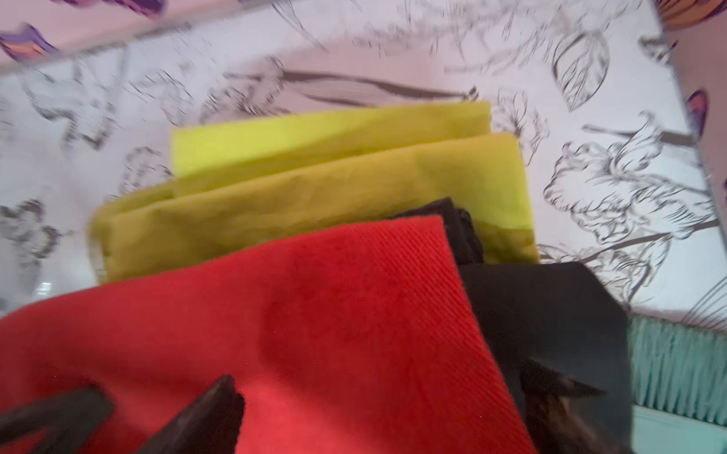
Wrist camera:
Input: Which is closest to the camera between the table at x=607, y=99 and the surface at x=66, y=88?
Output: the table at x=607, y=99
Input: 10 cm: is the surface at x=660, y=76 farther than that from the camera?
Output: yes
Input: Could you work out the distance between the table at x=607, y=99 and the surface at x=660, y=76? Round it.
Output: about 5 cm
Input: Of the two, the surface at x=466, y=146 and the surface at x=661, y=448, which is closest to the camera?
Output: the surface at x=466, y=146
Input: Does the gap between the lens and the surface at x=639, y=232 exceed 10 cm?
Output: yes
